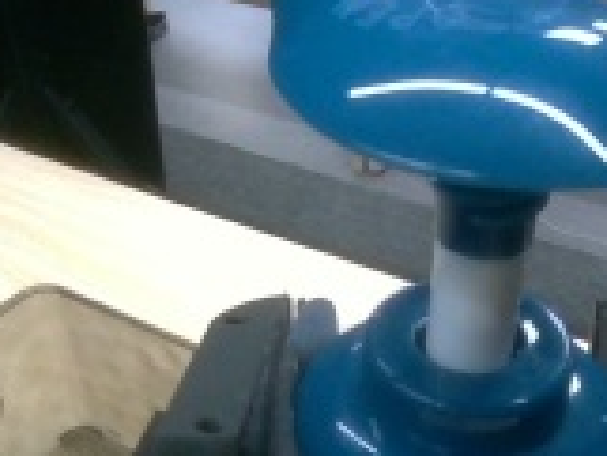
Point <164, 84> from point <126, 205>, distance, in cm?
186 cm
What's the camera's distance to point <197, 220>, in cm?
50 cm
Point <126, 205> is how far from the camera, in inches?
21 in
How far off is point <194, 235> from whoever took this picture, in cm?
49 cm
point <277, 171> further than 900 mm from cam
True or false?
True
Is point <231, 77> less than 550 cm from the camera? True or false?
True
